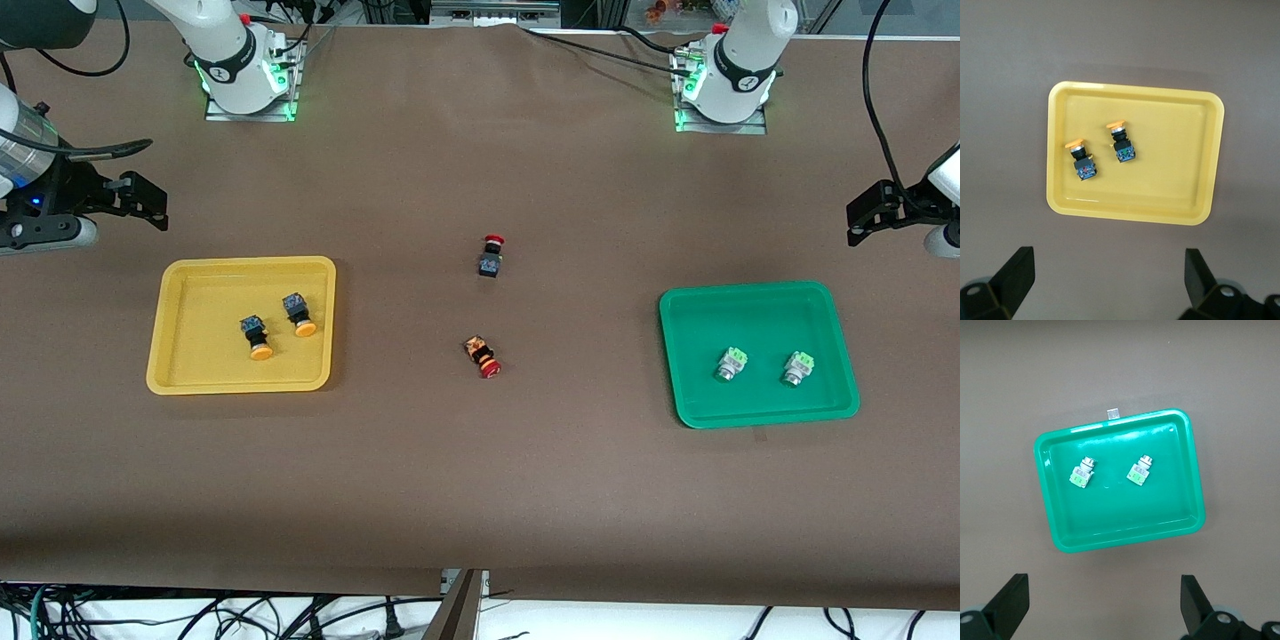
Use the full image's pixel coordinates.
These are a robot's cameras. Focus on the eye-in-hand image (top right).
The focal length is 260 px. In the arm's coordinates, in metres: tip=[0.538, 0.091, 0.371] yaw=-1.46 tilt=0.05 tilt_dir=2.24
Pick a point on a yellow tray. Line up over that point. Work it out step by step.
Yellow tray: at (1181, 167)
Where the gripper would land: (1131, 163)
Error right in the picture ≈ 0.104 m
Error up in the picture ≈ -0.009 m
Picture right, in the arm's axes = (cos(yaw), sin(yaw)) = (cos(-1.46), sin(-1.46)) = (0.111, -0.994)
Picture up, in the arm's axes = (-sin(yaw), cos(yaw)) = (0.994, 0.111)
Move = error right × picture right + error up × picture up = 0.104 × (0.111, -0.994) + (-0.009) × (0.994, 0.111) = (0.003, -0.104) m
Target = tip + move = (0.538, 0.091) + (0.003, -0.104) = (0.541, -0.013) m
Distance to move = √(0.003² + (-0.104)²) = 0.104 m
Lined up before the move (within 0.02 m)? 0.104 ≥ 0.02, so no
